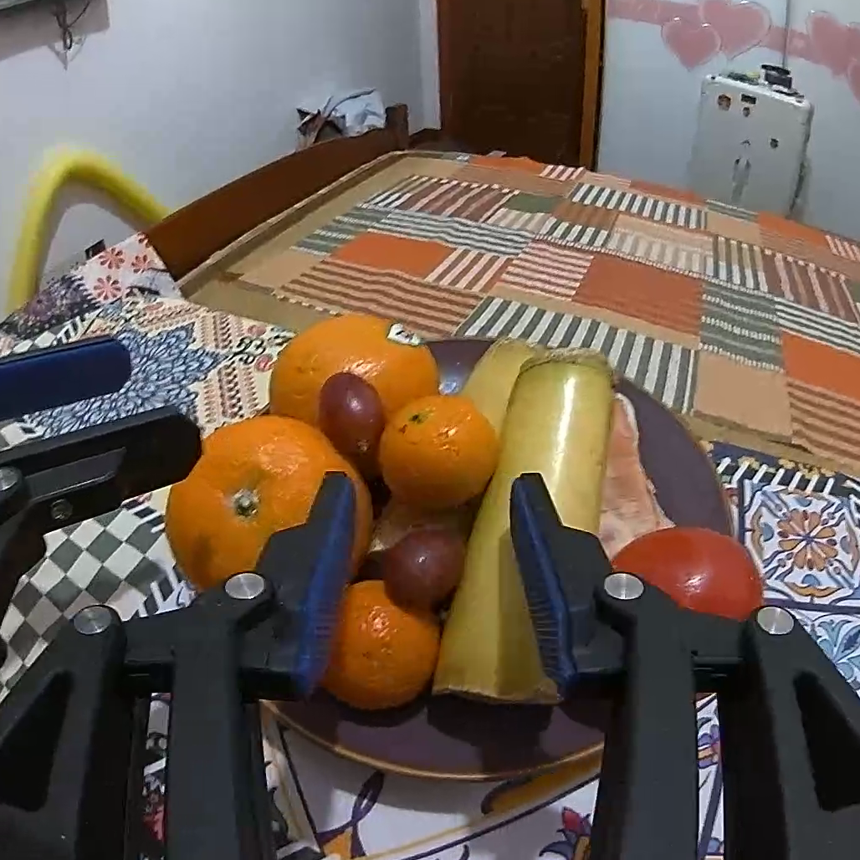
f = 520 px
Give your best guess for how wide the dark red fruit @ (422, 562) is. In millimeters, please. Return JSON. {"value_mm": 22}
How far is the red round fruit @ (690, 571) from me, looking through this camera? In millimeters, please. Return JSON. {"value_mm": 104}
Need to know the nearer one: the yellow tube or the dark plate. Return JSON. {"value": "dark plate"}
